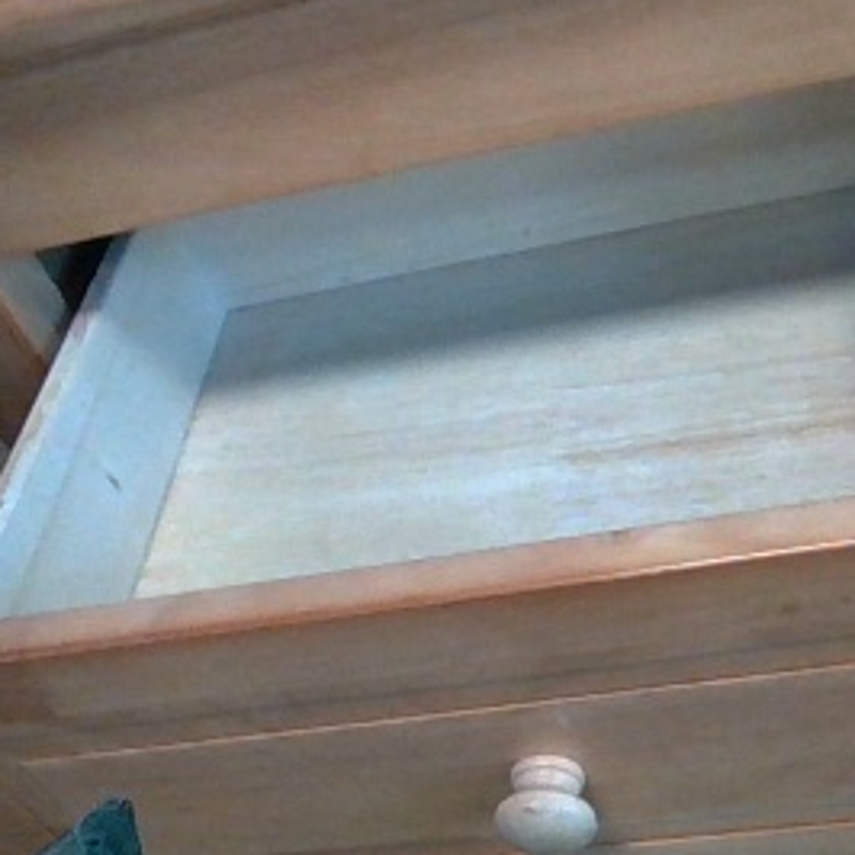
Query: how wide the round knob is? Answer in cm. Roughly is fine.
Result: 2
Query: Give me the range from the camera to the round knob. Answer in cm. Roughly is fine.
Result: 31
